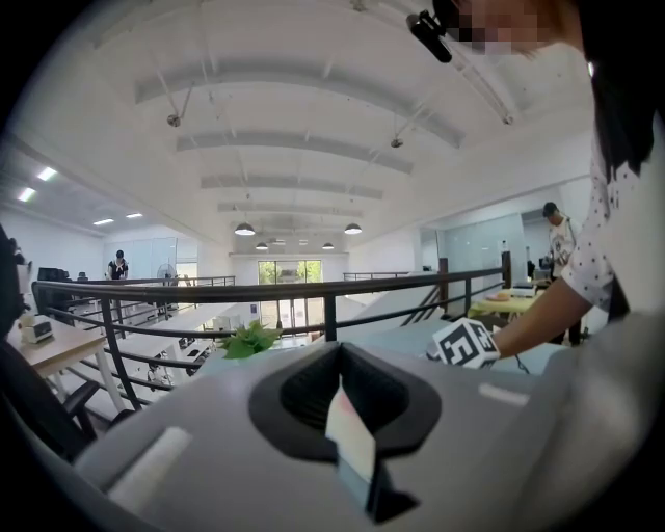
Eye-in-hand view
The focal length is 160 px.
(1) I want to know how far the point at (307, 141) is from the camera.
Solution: about 2.809 m
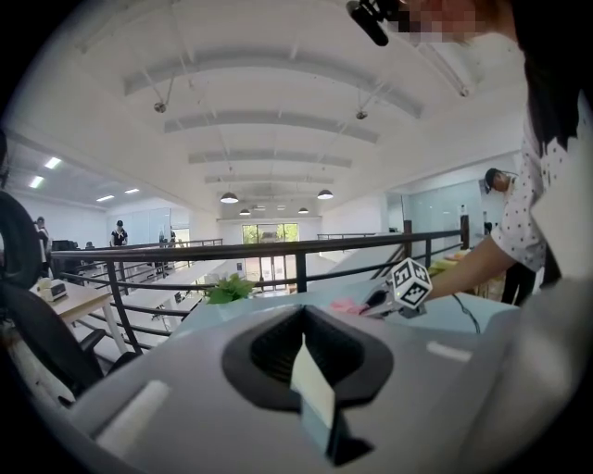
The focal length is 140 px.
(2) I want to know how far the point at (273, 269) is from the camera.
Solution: about 7.167 m
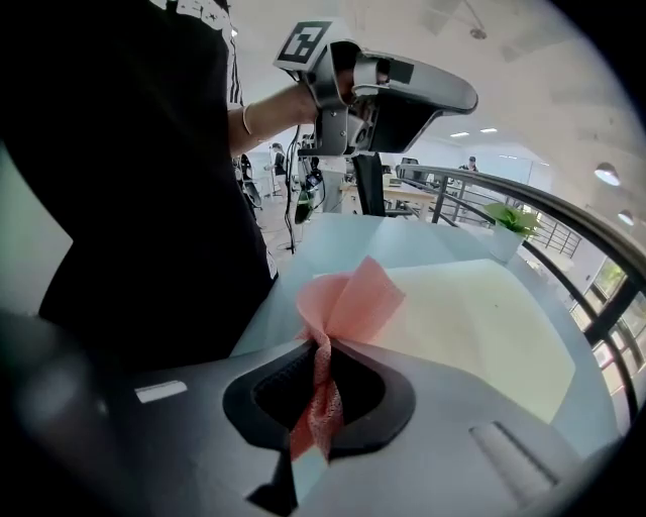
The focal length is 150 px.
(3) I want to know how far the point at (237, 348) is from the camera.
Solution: about 0.158 m
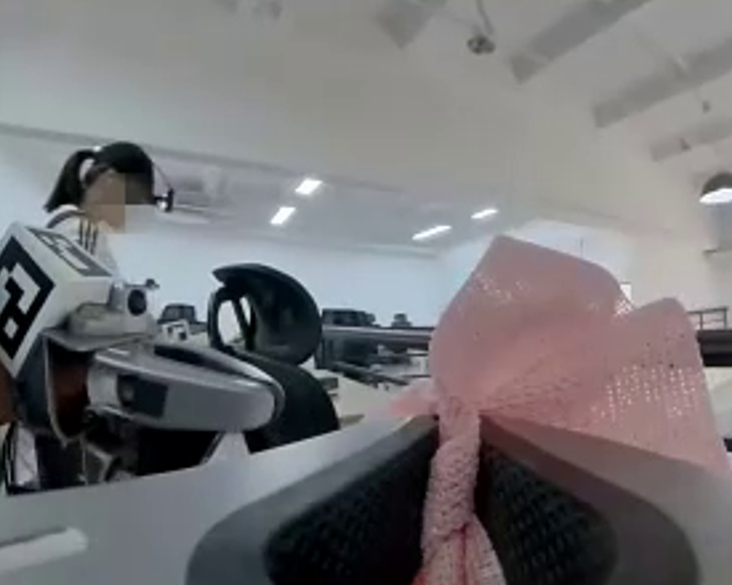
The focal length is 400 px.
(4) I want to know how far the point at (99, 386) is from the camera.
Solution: about 0.217 m
